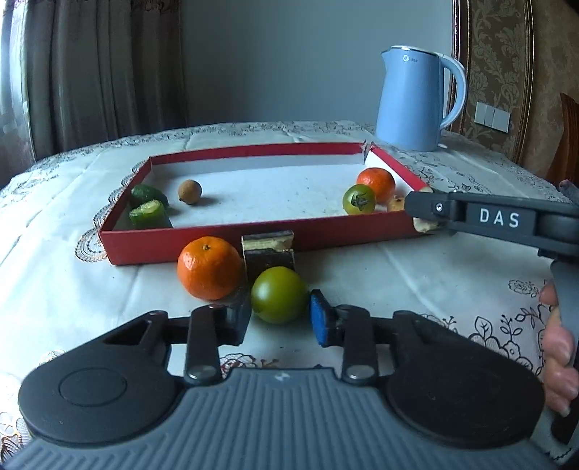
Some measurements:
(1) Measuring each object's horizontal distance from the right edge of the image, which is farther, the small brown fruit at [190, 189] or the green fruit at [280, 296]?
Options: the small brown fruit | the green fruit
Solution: the small brown fruit
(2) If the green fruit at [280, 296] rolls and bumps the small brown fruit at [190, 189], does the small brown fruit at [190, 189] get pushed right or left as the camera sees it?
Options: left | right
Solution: left
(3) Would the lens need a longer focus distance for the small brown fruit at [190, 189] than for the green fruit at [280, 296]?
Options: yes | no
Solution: yes
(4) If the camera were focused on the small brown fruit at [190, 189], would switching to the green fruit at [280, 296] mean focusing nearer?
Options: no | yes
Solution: yes
